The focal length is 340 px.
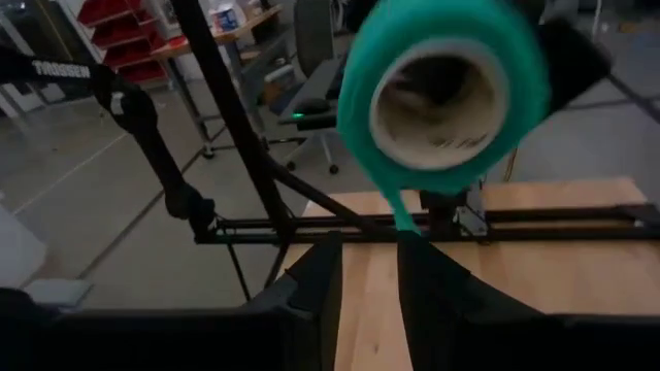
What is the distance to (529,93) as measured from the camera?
0.232ft

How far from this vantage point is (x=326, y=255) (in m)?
0.084

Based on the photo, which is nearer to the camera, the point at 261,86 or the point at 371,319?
the point at 371,319

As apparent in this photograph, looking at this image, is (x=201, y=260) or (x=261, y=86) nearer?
(x=201, y=260)

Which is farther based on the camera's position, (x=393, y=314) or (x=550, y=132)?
(x=550, y=132)

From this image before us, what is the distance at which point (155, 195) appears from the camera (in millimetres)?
2760

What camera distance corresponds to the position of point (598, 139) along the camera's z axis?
202.9 centimetres

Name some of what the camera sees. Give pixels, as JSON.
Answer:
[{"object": "strip", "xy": [401, 215]}, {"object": "cardboard core", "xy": [442, 95]}]

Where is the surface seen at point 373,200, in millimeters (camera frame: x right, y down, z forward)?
(106, 34, 856)

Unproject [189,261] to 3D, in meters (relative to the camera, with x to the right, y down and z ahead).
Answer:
(-0.863, 0.446, 2.001)

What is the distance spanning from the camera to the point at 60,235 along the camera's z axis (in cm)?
259.2

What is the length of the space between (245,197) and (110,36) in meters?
3.452

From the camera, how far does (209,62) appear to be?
1.820ft

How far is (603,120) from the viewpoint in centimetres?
217.1

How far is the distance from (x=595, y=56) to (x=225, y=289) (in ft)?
6.014

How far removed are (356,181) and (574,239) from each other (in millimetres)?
1618

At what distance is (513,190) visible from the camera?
2.508 feet

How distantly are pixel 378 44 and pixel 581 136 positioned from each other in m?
2.585
